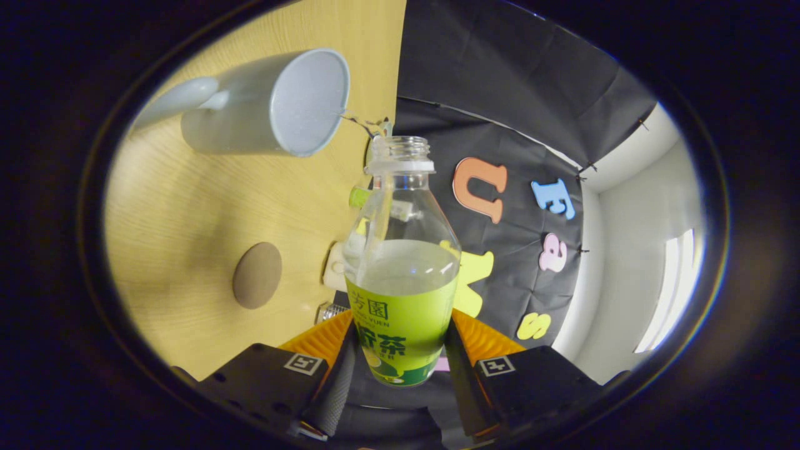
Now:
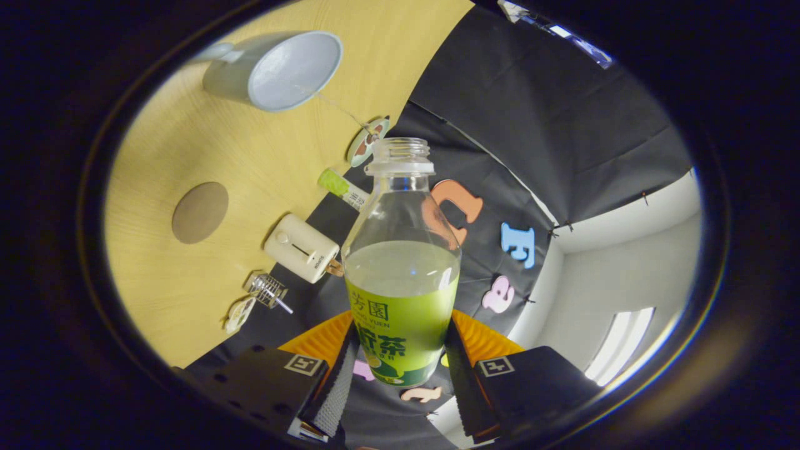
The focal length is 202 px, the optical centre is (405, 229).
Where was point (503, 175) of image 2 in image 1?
[513, 137]
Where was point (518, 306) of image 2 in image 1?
[574, 259]
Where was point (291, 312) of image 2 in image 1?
hidden
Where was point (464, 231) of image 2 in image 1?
[499, 202]
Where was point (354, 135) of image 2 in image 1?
[365, 146]
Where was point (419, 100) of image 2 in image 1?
[406, 93]
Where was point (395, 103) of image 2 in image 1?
[388, 102]
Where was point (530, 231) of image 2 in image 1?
[559, 182]
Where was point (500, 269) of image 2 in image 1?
[545, 227]
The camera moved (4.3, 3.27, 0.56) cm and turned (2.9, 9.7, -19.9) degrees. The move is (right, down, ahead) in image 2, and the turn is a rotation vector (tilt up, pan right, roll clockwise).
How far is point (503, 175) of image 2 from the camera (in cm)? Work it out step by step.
Same point in image 1: (513, 137)
Lens distortion: too large to triangulate
Estimated depth: about 108.3 cm
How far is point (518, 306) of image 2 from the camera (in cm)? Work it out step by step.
Same point in image 1: (574, 259)
Lens distortion: too large to triangulate
Estimated depth: about 103.5 cm
